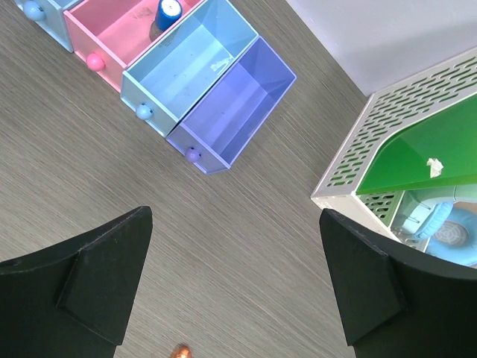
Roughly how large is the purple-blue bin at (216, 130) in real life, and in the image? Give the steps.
Actual size ~ 17.9 cm
Opposite edges: (190, 161), (282, 60)
Size in pixels = sqrt((282 - 190)**2 + (161 - 60)**2) = 137 px
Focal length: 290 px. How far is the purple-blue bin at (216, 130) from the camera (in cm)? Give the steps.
Distance from the camera = focal length * actual size / size in pixels = 290 * 17.9 / 137 = 37.9 cm
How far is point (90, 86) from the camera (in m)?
0.348
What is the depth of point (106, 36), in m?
0.359
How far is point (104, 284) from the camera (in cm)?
9.8
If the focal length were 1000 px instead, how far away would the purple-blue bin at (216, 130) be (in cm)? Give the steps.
Distance from the camera = focal length * actual size / size in pixels = 1000 * 17.9 / 137 = 130.7 cm
